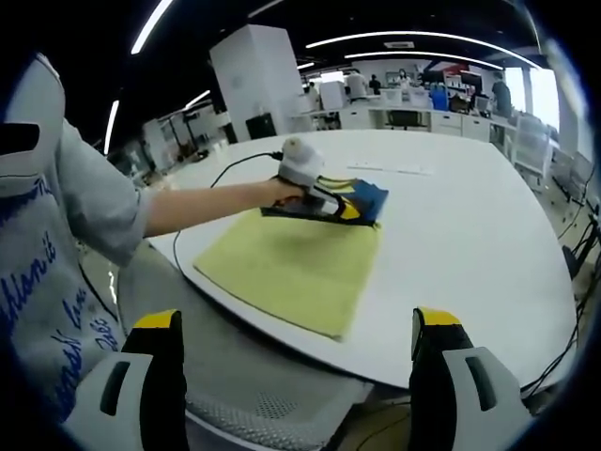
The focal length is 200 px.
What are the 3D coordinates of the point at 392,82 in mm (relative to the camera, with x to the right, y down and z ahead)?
(3093, -4677, 4660)

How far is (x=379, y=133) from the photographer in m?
0.938

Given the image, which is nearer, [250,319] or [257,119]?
[250,319]

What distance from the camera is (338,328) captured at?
244 mm

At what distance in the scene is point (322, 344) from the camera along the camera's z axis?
0.234 metres

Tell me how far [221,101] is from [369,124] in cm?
255.5

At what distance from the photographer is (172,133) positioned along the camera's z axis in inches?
202.45

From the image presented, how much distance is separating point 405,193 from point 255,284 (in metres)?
0.419

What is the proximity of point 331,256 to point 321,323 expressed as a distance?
134mm

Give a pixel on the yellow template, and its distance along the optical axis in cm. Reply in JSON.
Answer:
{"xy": [291, 263], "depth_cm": 36.7}

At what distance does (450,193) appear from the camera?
16.14 inches

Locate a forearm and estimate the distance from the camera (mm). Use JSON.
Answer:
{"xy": [207, 207], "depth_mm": 291}

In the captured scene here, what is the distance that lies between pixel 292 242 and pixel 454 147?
0.864 m

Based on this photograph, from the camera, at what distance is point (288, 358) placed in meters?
0.244

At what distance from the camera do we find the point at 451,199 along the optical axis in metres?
0.390

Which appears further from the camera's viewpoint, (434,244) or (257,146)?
(257,146)

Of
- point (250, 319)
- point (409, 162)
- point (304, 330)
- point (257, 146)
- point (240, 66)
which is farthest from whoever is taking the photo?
point (240, 66)

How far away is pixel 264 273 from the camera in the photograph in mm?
360

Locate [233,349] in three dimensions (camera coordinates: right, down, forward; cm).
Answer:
(-10.5, 20.4, 27.2)
